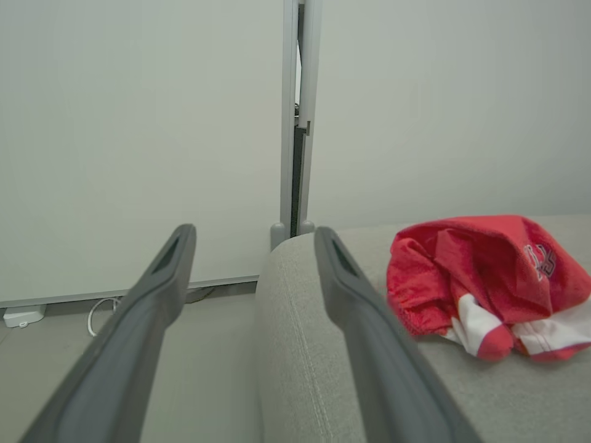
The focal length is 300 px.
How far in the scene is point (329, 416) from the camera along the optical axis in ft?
0.839

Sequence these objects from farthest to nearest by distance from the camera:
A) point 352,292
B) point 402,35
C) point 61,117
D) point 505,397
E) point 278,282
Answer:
point 402,35 > point 61,117 > point 278,282 > point 505,397 > point 352,292

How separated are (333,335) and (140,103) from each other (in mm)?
578

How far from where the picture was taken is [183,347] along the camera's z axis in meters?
0.706

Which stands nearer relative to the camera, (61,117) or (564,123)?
(61,117)

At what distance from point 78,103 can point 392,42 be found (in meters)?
0.675

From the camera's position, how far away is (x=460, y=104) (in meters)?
0.779

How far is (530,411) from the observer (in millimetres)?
242

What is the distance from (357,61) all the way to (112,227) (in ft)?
2.243

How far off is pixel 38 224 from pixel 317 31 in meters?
0.760

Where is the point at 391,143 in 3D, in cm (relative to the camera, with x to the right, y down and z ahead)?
(23.7, -19.4, 77.9)

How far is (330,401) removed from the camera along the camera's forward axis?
26.5cm

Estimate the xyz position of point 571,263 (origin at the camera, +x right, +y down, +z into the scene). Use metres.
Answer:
(0.231, 0.035, 0.271)

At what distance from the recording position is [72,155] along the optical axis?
1.933 ft

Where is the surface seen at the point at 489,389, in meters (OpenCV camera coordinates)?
(0.157, 0.137, 0.258)

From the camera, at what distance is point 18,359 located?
24.50 inches

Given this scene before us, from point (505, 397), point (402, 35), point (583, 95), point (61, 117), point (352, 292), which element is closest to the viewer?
point (352, 292)

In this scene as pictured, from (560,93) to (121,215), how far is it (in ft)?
3.837

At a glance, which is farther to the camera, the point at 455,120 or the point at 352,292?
the point at 455,120

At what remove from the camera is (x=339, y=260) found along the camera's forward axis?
0.299ft

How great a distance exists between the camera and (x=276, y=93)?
65.6 centimetres

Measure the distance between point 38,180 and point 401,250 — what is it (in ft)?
2.408

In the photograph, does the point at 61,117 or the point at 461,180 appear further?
the point at 461,180
